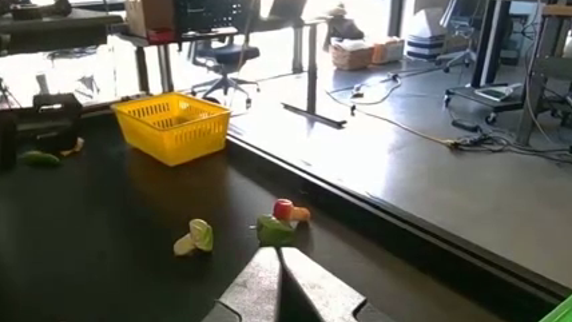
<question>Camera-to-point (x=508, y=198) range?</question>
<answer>~2.37 metres</answer>
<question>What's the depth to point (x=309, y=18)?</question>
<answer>~3.37 metres</answer>
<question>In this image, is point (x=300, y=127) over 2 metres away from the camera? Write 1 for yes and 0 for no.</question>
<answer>1</answer>
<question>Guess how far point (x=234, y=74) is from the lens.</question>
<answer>~4.22 metres</answer>
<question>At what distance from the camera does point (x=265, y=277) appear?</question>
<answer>~0.08 metres</answer>
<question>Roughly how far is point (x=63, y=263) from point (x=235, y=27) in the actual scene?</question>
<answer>~2.45 metres</answer>
